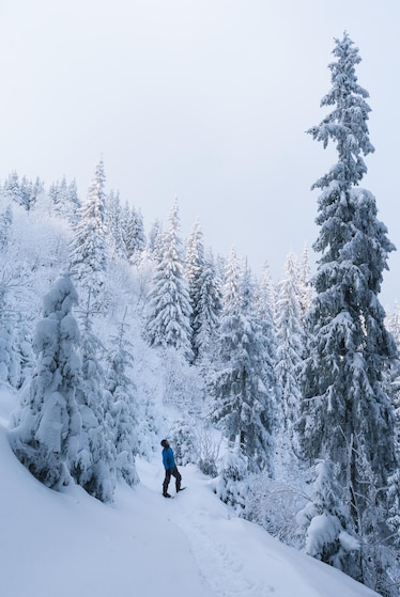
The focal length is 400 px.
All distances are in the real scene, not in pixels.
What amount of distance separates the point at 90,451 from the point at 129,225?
68.4 metres

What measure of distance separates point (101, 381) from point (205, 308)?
34567 millimetres

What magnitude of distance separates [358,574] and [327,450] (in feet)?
20.3

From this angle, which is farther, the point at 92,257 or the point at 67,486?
the point at 92,257

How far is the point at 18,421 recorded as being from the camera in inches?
230

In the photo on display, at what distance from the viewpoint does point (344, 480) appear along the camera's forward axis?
12.3 metres

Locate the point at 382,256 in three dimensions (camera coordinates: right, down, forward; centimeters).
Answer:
(633, -144, 1385)

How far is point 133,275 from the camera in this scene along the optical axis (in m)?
50.1

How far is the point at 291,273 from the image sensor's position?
125ft

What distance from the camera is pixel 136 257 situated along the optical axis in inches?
2457

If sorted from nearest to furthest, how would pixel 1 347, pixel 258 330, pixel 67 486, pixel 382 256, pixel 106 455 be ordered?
1. pixel 67 486
2. pixel 106 455
3. pixel 1 347
4. pixel 382 256
5. pixel 258 330

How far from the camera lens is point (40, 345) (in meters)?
5.89

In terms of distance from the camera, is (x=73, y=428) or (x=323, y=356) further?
(x=323, y=356)

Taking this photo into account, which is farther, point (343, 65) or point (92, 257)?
point (92, 257)

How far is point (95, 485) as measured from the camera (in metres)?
6.97

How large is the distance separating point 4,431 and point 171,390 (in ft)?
90.5

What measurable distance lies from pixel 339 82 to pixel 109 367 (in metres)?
13.2

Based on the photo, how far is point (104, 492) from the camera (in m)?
6.97

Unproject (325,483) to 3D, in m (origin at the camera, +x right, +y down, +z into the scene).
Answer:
(2.23, 3.28, 7.05)

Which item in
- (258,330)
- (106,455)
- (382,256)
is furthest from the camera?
(258,330)

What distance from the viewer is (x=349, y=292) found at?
1374 centimetres

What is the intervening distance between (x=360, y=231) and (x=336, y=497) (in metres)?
9.32

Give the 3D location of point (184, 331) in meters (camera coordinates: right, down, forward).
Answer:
(-1.42, 3.06, 37.04)
